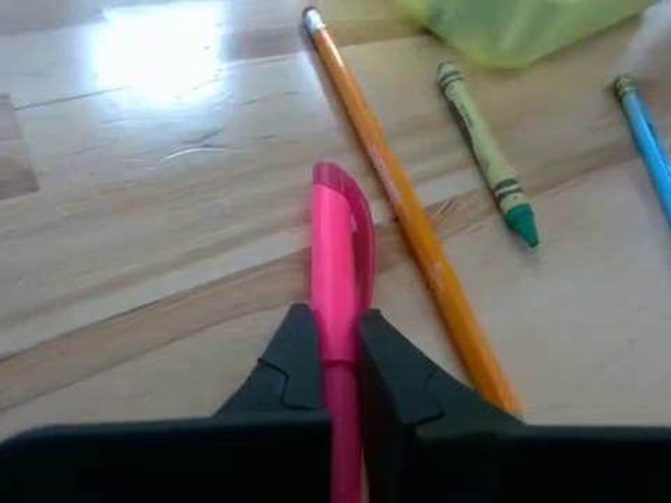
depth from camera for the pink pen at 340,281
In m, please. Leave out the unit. 0.103
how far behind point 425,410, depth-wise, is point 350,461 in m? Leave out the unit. 0.020
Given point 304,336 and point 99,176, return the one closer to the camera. point 304,336
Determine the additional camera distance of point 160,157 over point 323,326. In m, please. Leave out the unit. 0.027
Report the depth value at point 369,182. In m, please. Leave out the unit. 0.138
